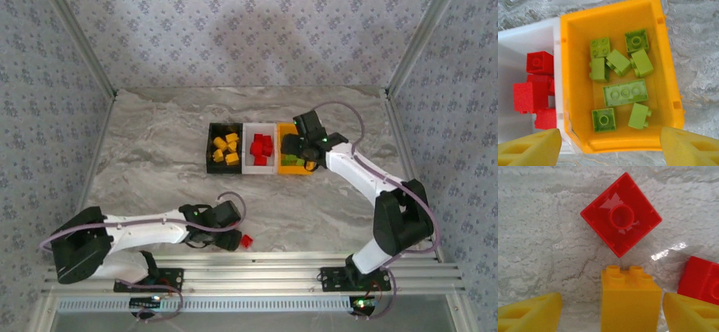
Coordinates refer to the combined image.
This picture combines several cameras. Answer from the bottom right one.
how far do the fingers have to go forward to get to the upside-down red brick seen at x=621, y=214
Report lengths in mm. roughly 9mm
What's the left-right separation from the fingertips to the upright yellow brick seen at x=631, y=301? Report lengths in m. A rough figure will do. right 0.01m
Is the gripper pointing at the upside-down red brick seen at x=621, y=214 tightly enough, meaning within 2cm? no
